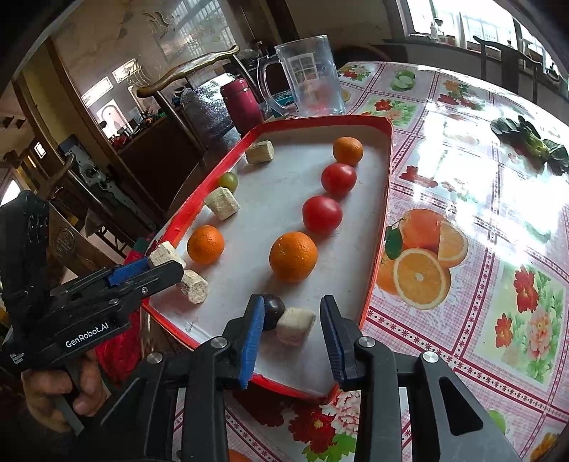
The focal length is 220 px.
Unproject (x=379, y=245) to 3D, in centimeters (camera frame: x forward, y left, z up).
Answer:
(13.3, -5.8, -0.1)

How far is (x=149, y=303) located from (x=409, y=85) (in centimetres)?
54.5

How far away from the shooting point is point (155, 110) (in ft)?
3.057

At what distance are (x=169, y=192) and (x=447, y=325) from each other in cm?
130.3

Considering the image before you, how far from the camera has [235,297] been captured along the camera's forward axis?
17.5cm

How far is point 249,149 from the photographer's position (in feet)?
0.903

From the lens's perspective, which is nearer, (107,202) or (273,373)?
(273,373)

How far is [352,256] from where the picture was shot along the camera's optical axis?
0.164 metres

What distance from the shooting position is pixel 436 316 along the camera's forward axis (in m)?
0.119

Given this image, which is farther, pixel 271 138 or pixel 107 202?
pixel 107 202

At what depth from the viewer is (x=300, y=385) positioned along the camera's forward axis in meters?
0.120

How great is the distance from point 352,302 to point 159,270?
5.67 inches

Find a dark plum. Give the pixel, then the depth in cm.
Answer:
(274, 311), 13.5 cm

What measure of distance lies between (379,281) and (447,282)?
5.4cm

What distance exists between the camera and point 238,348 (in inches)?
3.05

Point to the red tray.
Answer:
(384, 183)

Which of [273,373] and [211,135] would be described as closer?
[273,373]

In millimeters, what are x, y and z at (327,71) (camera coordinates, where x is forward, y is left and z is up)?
(245, -56, 251)

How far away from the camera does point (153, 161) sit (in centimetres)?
93.4
